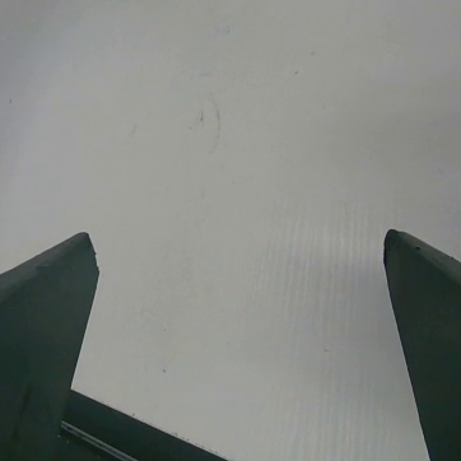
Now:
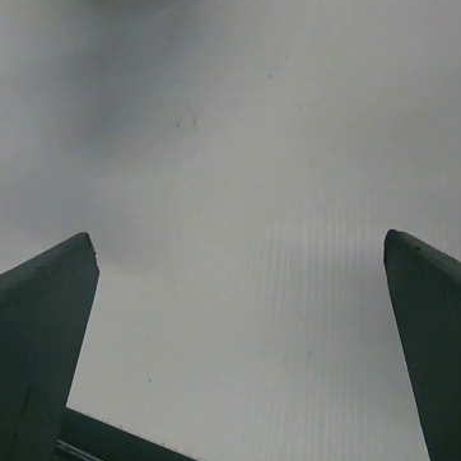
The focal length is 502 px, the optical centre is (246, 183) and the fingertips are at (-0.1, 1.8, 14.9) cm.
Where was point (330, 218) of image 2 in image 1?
[352, 217]
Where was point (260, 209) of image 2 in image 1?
[281, 206]
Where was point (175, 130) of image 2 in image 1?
[197, 124]
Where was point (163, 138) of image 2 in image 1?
[186, 132]
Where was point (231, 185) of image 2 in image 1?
[252, 180]
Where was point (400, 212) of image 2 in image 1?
[422, 213]
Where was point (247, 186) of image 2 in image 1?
[269, 182]
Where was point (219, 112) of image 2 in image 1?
[243, 108]
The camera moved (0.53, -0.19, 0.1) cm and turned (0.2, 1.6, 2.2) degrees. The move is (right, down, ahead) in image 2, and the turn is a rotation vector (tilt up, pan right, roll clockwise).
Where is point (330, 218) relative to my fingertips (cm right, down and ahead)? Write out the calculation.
Match in image 1: (352, 217)
Lens distortion: small
Without the rotation = (352, 217) rotated by (-0.2, -1.6, -2.2) degrees = (339, 215)
Disparity in x = 339 - 330 = 9 px, too small to triangulate
Estimated depth ≈ 29.9 cm
Right of the camera = (x - centre x) * depth / focal length = (330 - 246) * 29.9 / 502 = 5.0 cm
Down from the camera = (y - centre y) * depth / focal length = (218 - 183) * 29.9 / 502 = 2.1 cm
Offset = (right, down, depth) - fingertips = (5.0, 2.1, 29.9) - (-0.1, 1.8, 14.9) = (5.1, 0.3, 15.0) cm
Between the fingers? no
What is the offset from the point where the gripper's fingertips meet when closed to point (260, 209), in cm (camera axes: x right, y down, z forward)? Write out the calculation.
Match in image 1: (281, 206)
Lens distortion: small
Without the rotation = (281, 206) rotated by (-0.2, -1.6, -2.2) degrees = (268, 207)
Disparity in x = 268 - 260 = 8 px, too small to triangulate
Estimated depth ≈ 33.0 cm
Right of the camera = (x - centre x) * depth / focal length = (260 - 246) * 33.0 / 502 = 0.9 cm
Down from the camera = (y - centre y) * depth / focal length = (209 - 183) * 33.0 / 502 = 1.7 cm
Offset = (right, down, depth) - fingertips = (0.9, 1.7, 33.0) - (-0.1, 1.8, 14.9) = (1.0, -0.1, 18.1) cm
Between the fingers? no
